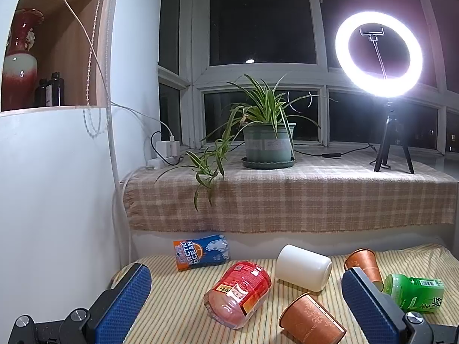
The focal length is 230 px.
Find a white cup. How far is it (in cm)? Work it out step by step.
Pixel: (304, 268)
Opposite edges: (297, 285), (309, 250)
Size in the image = √((309 − 297)² + (285 − 250)²) = 37 px
Real size ≈ 6.7 cm
Distance from the camera = focal length × real size ÷ size in the image = 230 × 6.7 ÷ 37 = 41.6 cm
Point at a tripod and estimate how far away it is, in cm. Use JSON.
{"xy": [393, 128], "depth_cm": 50.0}
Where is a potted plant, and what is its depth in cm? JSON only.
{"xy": [262, 121], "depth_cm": 54.4}
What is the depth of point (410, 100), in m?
1.029
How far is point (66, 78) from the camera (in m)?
0.394
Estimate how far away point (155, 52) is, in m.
0.638
